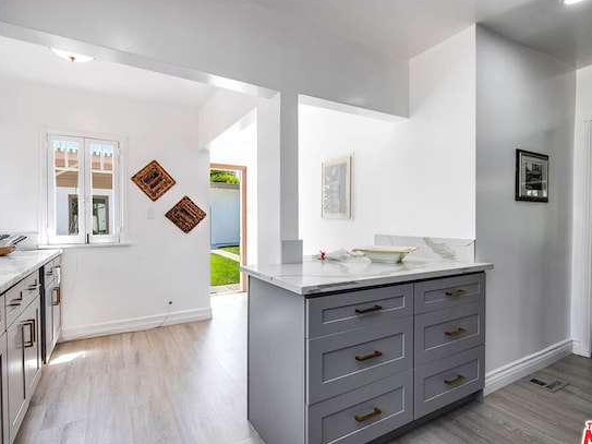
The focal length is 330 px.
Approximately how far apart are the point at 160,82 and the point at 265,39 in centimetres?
154

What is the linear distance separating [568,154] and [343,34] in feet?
7.50

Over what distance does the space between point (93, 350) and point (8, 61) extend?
258 cm

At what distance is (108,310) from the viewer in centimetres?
344

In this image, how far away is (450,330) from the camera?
201cm

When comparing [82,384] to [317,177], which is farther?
[317,177]

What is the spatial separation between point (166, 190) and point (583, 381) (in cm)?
413

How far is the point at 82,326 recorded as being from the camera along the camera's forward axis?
330 cm

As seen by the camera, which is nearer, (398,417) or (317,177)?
(398,417)

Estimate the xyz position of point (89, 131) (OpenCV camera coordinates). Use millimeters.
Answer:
(-2140, -938, 3365)

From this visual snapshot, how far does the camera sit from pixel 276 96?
212 centimetres

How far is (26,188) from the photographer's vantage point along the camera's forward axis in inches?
121

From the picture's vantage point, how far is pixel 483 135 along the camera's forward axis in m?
2.28

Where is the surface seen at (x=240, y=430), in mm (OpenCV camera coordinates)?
(-320, 1189, 1863)

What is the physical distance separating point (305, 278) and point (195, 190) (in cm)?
276

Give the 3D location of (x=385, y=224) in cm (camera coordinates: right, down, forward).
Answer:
(79, 2, 295)

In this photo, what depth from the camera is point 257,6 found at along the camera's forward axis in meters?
1.98

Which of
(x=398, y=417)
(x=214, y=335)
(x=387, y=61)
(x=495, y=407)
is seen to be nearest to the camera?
(x=398, y=417)

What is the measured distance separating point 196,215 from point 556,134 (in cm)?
362

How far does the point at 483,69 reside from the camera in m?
2.30

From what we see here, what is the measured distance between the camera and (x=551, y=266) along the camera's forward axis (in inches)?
112

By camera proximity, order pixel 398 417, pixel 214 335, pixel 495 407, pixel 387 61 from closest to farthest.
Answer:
pixel 398 417 → pixel 495 407 → pixel 387 61 → pixel 214 335

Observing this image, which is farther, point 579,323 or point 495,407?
point 579,323
